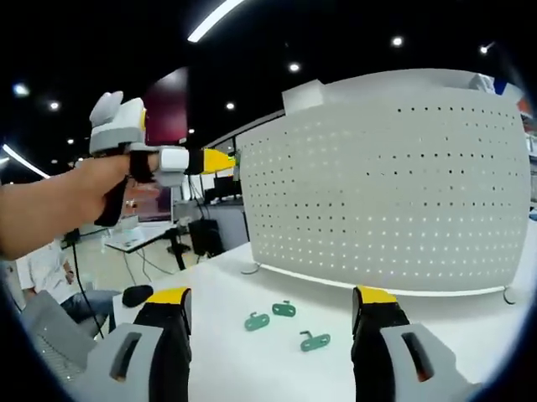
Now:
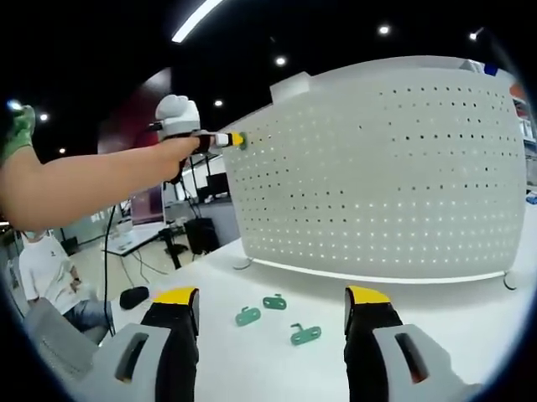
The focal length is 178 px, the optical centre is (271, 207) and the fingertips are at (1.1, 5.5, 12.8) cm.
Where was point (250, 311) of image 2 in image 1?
[260, 317]
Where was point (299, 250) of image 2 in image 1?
[308, 259]
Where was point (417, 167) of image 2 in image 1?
[424, 184]
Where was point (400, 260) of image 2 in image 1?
[407, 272]
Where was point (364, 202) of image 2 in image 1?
[373, 215]
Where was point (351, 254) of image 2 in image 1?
[360, 265]
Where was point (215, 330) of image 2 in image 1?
[224, 334]
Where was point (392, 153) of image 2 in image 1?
[399, 169]
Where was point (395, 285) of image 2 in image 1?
[401, 296]
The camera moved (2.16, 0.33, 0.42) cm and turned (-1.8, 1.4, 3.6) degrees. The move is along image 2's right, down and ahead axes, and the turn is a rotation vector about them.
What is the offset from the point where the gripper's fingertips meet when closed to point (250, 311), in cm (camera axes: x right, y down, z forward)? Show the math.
Match in image 1: (260, 317)
Lens distortion: too large to triangulate
Depth ≈ 25.6 cm
Right of the camera ≈ -3.5 cm
Down from the camera ≈ 17.3 cm
From the fingertips = (right, down, depth) - fingertips = (-3.5, 17.3, 25.6) - (1.1, 5.5, 12.8) = (-4.6, 11.8, 12.8) cm
Between the fingers? no
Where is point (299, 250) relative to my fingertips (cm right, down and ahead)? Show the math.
Match in image 1: (308, 259)
Lens distortion: small
With the camera's turn undone = (308, 259) rotated by (1.8, -1.4, -3.6) degrees = (306, 250)
Parallax in x = 306 - 299 = 7 px, too small to triangulate
Depth ≈ 37.9 cm
Right of the camera ≈ 6.0 cm
Down from the camera ≈ 9.7 cm
From the fingertips = (right, down, depth) - fingertips = (6.0, 9.7, 37.9) - (1.1, 5.5, 12.8) = (4.9, 4.2, 25.1) cm
Between the fingers? no
